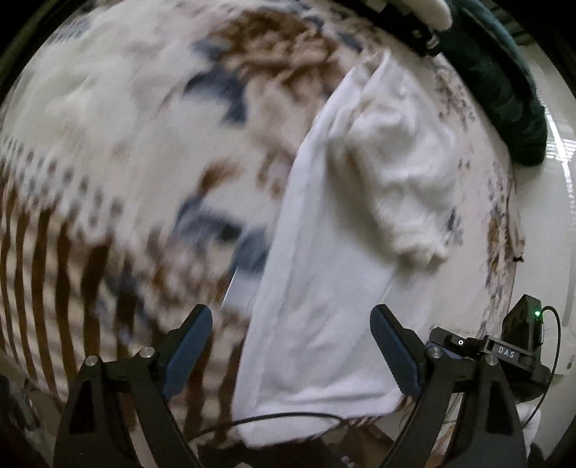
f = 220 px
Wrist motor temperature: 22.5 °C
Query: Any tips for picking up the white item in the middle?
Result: Pinch a raised fold gently and lift slowly so the fabric doesn't snag or drag the cover beneath it.
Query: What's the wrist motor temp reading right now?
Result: The wrist motor is reading 22.5 °C.
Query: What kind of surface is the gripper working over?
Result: A patterned blanket or bedspread
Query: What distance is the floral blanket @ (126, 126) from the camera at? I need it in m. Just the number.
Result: 0.105
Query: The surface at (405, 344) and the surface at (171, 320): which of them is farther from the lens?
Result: surface at (171, 320)
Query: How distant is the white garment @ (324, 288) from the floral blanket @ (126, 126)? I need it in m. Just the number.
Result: 0.191
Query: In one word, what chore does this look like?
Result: Laundry
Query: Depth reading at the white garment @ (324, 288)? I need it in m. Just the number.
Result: 0.167
